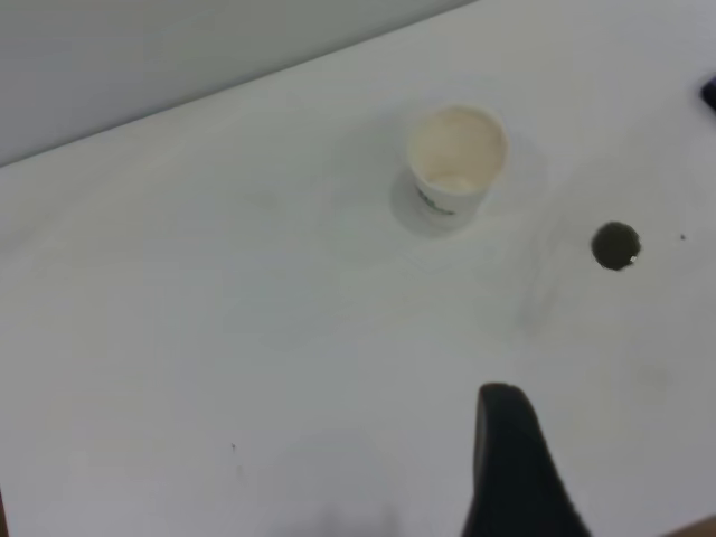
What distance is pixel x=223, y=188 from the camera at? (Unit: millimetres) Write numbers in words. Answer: Seven hundred twenty millimetres.
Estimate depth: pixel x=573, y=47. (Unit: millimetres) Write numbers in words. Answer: Seven hundred forty-seven millimetres.
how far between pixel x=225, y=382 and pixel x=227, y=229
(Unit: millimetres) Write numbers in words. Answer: One hundred fifty-seven millimetres.
